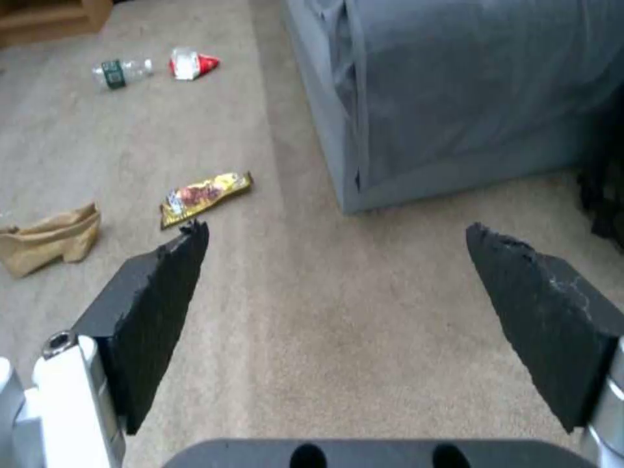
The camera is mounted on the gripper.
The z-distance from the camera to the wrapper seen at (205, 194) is 69.0 cm.
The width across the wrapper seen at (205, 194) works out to 6.6 cm.
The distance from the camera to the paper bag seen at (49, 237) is 60.5 cm.
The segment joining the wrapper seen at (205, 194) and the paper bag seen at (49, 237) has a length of 29.4 cm.
